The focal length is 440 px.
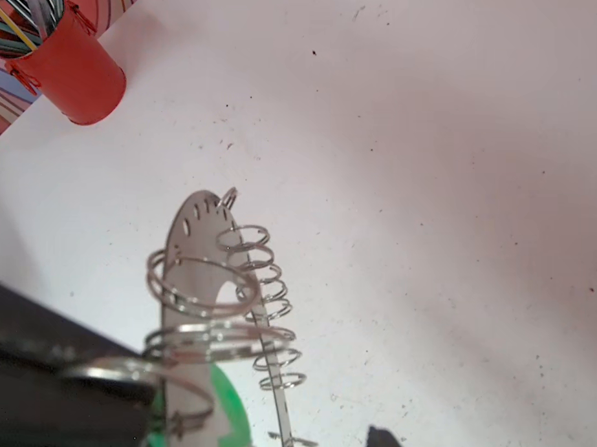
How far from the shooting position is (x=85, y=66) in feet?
1.559

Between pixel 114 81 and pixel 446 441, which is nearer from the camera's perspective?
pixel 446 441

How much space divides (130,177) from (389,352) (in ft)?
1.069

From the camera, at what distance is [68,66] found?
1.507ft

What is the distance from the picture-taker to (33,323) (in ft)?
0.186

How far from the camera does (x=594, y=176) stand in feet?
1.189

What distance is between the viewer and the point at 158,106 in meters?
0.512

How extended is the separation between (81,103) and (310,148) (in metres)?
0.287

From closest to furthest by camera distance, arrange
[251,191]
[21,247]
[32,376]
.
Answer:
[32,376] < [251,191] < [21,247]

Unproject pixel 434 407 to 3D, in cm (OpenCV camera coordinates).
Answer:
(9.6, 12.5, 32.7)

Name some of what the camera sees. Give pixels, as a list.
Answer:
- green tag (230, 410)

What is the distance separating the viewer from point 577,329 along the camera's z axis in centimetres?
32.6

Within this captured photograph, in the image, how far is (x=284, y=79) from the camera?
1.571 feet

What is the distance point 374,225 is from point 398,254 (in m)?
0.032

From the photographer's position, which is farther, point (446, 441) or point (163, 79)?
point (163, 79)

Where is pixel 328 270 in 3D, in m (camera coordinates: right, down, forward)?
(0.024, 0.038, 0.384)

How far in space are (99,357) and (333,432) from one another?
309 mm

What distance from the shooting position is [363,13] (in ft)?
1.601
